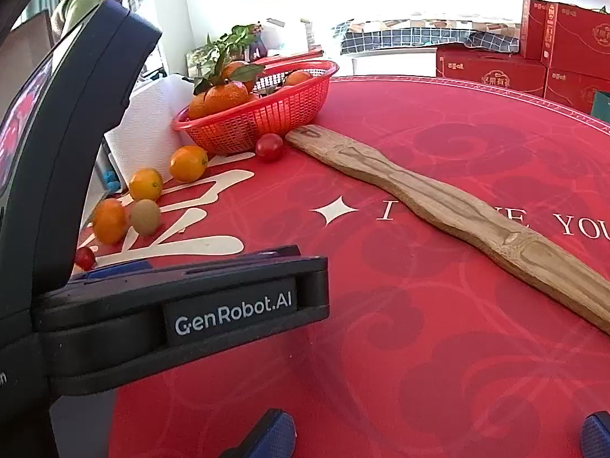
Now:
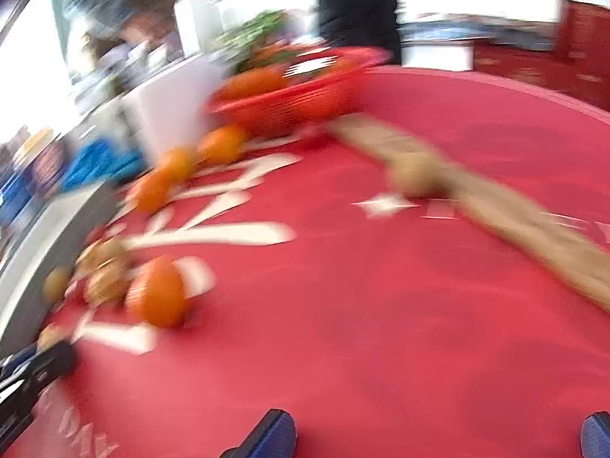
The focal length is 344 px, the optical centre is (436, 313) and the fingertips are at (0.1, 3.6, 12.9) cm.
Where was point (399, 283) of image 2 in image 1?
[349, 284]
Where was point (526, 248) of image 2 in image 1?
[474, 242]
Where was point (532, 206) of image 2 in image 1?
[480, 202]
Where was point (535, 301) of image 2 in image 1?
[478, 293]
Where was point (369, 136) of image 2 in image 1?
[325, 145]
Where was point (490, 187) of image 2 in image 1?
[438, 186]
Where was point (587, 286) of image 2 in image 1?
[534, 276]
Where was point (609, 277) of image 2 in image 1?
[557, 265]
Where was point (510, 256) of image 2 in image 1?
[458, 251]
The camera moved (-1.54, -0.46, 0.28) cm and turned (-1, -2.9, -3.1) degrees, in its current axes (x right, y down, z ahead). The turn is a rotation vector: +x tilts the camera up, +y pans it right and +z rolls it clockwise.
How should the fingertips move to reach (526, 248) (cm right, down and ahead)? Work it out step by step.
Same point in image 1: (474, 242)
Lens distortion: too large to triangulate
Depth by eye ≈ 16.2 cm
Right of the camera ≈ 4.4 cm
Down from the camera ≈ -3.2 cm
Offset = (right, down, depth) - fingertips = (4.4, -3.2, 16.2) - (0.1, 3.6, 12.9) = (4.3, -6.8, 3.3) cm
Between the fingers? no
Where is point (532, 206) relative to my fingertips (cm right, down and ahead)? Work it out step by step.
Same point in image 1: (480, 202)
Lens distortion: too large to triangulate
Depth by eye ≈ 17.4 cm
Right of the camera ≈ 5.2 cm
Down from the camera ≈ -5.8 cm
Offset = (right, down, depth) - fingertips = (5.2, -5.8, 17.4) - (0.1, 3.6, 12.9) = (5.1, -9.4, 4.5) cm
Between the fingers? no
